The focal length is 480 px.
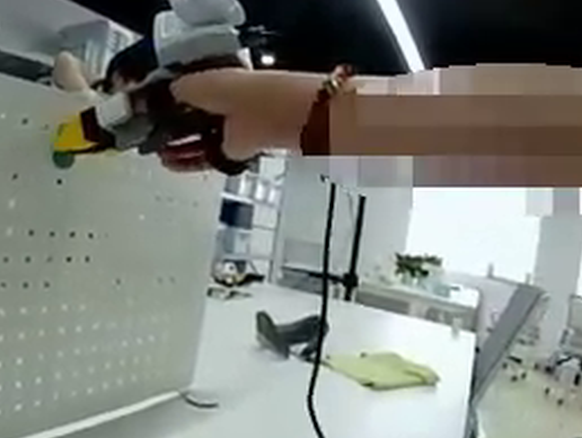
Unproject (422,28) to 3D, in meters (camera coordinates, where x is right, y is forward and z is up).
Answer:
(1.249, 3.904, 1.684)

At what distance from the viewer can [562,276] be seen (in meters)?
5.127

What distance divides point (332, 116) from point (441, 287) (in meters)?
3.713

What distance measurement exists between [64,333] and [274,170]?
475.6 cm

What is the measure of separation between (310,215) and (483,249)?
2199 millimetres

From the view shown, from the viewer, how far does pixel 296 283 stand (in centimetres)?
240.1

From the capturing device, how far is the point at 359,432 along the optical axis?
655mm

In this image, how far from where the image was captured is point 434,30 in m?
3.890

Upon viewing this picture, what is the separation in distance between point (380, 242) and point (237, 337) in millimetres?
4898

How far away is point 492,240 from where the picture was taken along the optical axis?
548.4 centimetres

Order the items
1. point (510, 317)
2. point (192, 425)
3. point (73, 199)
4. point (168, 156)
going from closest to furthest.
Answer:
1. point (168, 156)
2. point (73, 199)
3. point (192, 425)
4. point (510, 317)

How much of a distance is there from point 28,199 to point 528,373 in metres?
5.628

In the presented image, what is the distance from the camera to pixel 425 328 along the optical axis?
5.913ft

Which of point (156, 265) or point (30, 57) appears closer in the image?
point (156, 265)

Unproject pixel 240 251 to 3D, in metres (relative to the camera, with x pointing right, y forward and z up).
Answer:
(-0.502, 4.695, -0.323)

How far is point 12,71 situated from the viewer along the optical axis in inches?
99.19

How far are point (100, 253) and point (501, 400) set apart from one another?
420.2 centimetres

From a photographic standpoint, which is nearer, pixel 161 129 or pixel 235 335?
pixel 161 129

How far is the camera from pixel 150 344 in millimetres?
584

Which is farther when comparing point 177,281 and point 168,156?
point 177,281

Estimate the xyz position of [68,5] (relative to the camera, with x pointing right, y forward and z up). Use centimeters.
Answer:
(-153.3, 307.7, 168.7)

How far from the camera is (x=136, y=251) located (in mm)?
539

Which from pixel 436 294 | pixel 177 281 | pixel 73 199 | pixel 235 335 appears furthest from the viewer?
pixel 436 294
